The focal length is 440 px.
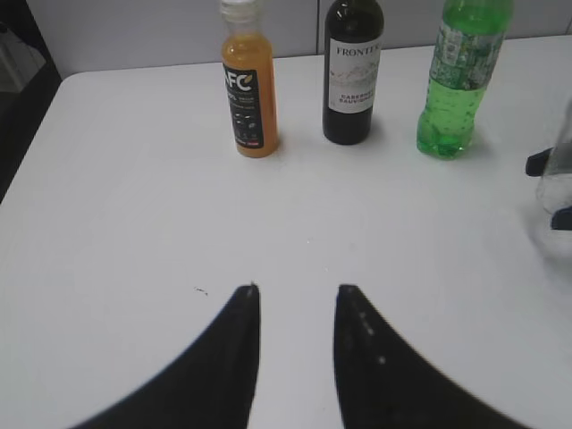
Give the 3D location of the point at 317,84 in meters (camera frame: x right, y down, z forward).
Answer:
(0.042, -0.171, 0.640)

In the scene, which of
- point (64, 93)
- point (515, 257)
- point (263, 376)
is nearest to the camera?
point (263, 376)

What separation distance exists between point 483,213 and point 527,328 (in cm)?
13.2

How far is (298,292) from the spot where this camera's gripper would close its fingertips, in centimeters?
28.7

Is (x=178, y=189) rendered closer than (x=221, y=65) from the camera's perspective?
Yes

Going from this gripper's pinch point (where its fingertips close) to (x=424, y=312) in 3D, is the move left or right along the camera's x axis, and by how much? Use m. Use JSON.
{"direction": "right", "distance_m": 0.117}

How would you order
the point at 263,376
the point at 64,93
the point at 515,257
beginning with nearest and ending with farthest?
the point at 263,376, the point at 515,257, the point at 64,93

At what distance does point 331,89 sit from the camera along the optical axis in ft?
1.593

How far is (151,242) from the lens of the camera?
1.454ft

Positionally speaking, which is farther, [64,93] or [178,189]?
[64,93]

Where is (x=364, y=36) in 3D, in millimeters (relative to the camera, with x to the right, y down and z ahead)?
(73, -160, 424)

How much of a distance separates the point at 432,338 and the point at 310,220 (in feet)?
0.537

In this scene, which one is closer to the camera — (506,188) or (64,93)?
(506,188)

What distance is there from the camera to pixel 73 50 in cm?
63.6

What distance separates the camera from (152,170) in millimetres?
516

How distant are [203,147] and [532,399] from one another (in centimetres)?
41.9

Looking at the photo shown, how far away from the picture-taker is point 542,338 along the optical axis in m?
0.371

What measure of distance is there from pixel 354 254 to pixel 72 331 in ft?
0.858

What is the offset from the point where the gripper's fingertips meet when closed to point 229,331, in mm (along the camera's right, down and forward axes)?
(-15, -6, -29)

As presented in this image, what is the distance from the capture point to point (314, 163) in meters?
0.524

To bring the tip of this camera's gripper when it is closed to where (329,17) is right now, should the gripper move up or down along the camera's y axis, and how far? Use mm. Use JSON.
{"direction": "up", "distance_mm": 214}

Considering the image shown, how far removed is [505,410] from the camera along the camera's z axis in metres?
0.332

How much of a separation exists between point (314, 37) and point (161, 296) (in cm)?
45.2

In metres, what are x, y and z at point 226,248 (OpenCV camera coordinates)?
(-0.062, 0.047, 0.437)

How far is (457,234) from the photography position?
0.448 metres

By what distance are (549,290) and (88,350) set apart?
407 millimetres

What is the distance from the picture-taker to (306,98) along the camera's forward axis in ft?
2.020
